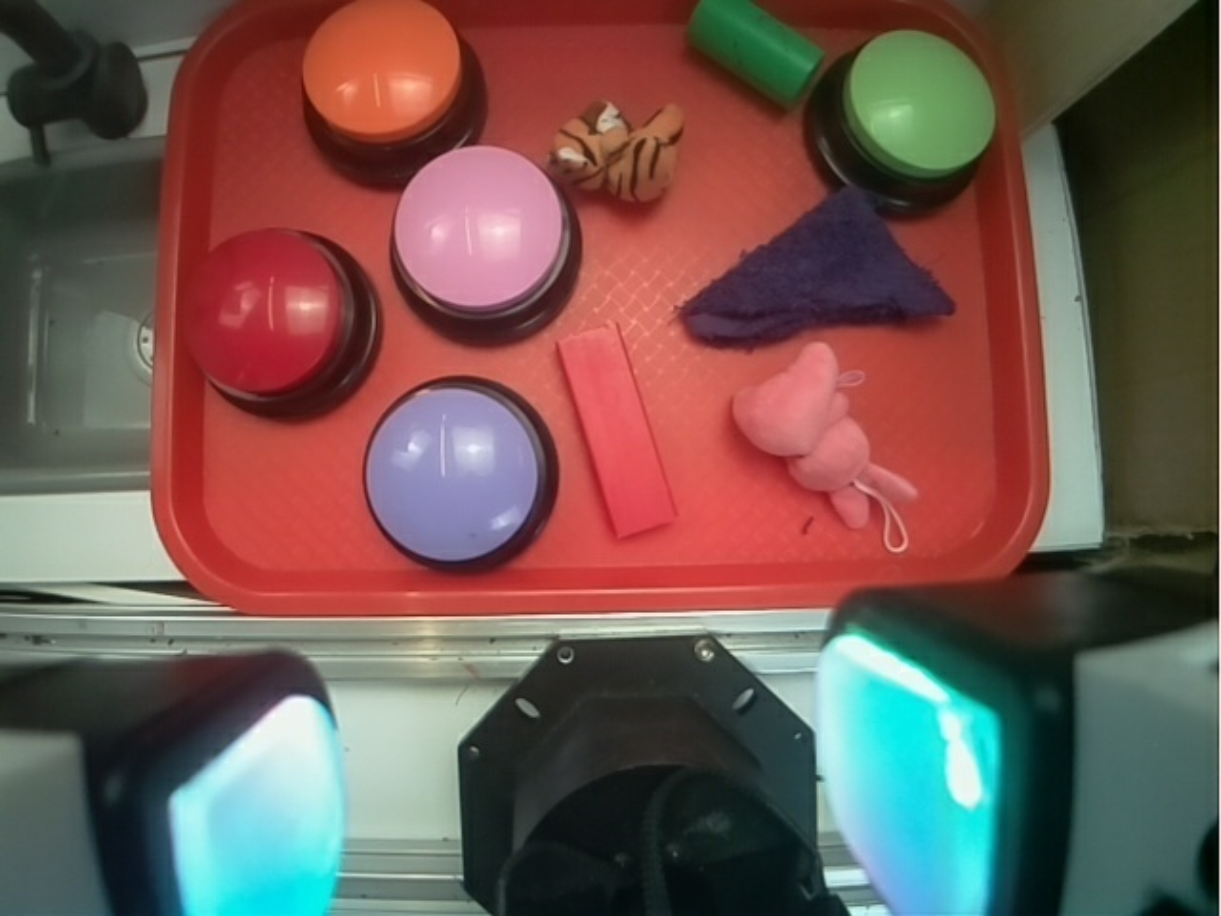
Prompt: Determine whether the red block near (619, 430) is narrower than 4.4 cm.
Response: yes

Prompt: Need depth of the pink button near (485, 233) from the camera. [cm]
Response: I'd say 25.8 cm.

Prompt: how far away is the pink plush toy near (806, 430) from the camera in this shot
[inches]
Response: That's 9.8 in.

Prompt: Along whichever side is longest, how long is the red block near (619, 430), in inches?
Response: It measures roughly 3.6 in.

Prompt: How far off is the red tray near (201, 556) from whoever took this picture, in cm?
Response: About 28.0 cm from the camera.

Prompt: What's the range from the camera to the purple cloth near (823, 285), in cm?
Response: About 27.3 cm from the camera.

